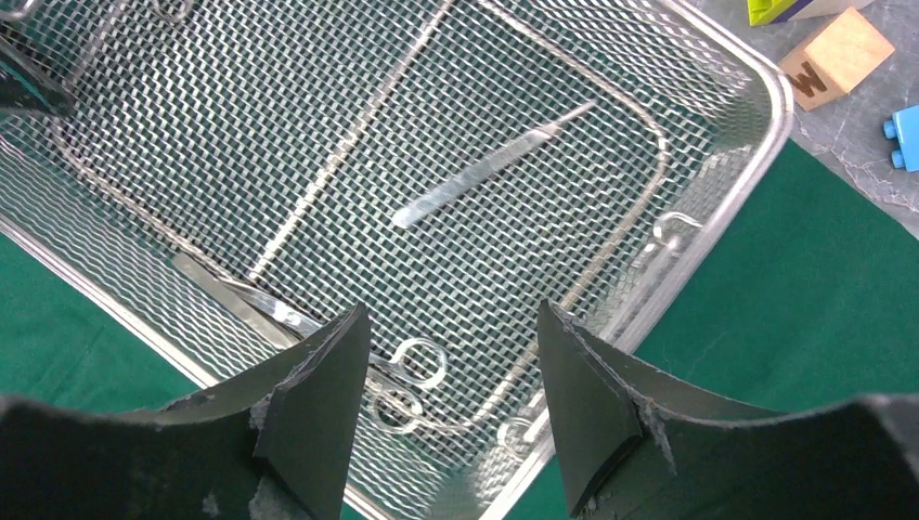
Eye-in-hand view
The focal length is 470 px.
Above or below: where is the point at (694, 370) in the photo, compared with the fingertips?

The point at (694, 370) appears below the fingertips in the photo.

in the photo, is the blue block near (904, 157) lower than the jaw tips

No.

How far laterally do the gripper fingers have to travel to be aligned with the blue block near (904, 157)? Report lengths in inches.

Estimate: 9.1 inches to the right.

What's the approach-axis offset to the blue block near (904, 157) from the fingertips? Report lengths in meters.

Roughly 0.110 meters ahead of the tips.

